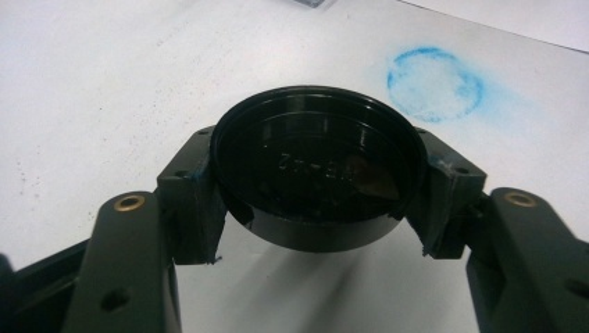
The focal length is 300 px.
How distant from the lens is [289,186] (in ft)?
0.313

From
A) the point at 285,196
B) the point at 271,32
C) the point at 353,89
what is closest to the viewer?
the point at 285,196

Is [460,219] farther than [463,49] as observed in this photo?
No

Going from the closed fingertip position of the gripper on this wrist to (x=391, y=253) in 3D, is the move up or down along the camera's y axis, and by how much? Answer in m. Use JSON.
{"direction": "down", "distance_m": 0.038}

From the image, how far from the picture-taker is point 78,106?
0.582ft

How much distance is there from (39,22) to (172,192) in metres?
0.248

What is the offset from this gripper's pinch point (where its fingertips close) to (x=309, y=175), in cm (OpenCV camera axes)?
(0.0, 0.8, -1.0)

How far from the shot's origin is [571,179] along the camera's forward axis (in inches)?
4.78

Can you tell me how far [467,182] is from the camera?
0.246 feet

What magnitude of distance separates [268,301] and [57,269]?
7.2 centimetres

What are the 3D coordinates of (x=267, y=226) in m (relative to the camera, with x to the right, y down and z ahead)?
(-0.007, 0.015, 0.077)

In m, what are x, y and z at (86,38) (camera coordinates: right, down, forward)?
(-0.145, -0.090, 0.209)

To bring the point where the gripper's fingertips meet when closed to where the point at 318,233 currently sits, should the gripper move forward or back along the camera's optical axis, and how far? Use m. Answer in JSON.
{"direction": "back", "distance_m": 0.034}

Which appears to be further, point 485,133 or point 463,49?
point 463,49

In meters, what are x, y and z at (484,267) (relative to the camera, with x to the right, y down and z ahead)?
(0.045, 0.024, 0.071)

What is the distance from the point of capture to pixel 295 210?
9.0 centimetres

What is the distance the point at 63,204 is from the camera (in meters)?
0.146

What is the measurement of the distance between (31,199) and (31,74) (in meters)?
0.100

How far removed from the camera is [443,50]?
16.1 centimetres

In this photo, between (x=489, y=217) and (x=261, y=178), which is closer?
(x=489, y=217)

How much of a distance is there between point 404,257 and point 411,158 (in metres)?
0.045

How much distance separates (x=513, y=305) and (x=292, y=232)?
0.047 meters

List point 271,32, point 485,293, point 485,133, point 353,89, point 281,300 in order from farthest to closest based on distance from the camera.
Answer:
1. point 271,32
2. point 353,89
3. point 485,133
4. point 281,300
5. point 485,293

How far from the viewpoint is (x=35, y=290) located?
5.9cm

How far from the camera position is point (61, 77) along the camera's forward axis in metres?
0.192

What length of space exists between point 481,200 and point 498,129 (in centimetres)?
7.7

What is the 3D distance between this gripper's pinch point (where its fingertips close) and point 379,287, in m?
0.057
